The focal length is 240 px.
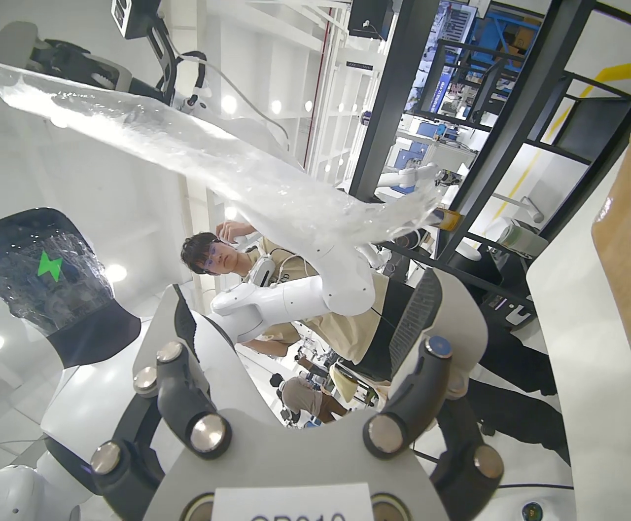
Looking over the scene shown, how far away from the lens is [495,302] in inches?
43.58

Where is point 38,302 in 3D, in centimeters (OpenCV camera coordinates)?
(-41.2, 5.9, 35.2)

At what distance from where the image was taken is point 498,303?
3.624 ft

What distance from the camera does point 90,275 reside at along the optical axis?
15.82 inches

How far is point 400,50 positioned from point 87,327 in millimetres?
892

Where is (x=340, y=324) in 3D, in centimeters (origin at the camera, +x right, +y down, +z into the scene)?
(11.3, 20.6, 78.1)

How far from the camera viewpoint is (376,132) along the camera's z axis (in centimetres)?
66.7

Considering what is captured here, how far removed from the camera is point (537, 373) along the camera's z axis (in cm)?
70.5

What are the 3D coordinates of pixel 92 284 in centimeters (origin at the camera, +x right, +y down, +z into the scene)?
(-36.1, 3.6, 40.1)

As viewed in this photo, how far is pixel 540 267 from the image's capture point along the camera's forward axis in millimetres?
457

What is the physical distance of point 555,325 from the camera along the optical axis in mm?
356

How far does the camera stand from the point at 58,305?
368mm

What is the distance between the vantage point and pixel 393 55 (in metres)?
0.547
